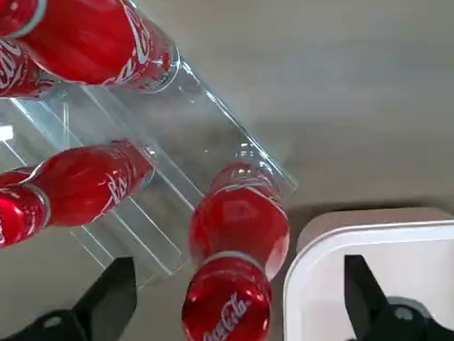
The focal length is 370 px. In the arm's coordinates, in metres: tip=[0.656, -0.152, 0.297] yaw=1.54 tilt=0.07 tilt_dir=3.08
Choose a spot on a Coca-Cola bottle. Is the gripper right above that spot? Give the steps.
Coca-Cola bottle: at (233, 261)
Going straight down, the gripper lands at: (242, 259)
Offset right in the image ≈ -0.001 m
Offset up in the image ≈ 0.012 m
Image right, in the arm's axes = (cos(yaw), sin(yaw)) = (cos(1.54), sin(1.54)) = (0.031, 1.000)
Image up, in the arm's axes = (-sin(yaw), cos(yaw)) = (-1.000, 0.031)
Move = offset right · image right + offset up · image up = -0.001 · (0.031, 1.000) + 0.012 · (-1.000, 0.031) = (-0.012, -0.001) m
Goal = tip + move = (0.656, -0.152) + (-0.012, -0.001) = (0.644, -0.153) m
Length of the move = √((-0.012)² + (-0.001)²) = 0.012 m
Lined up (within 0.02 m)? 0.012 < 0.02, so yes
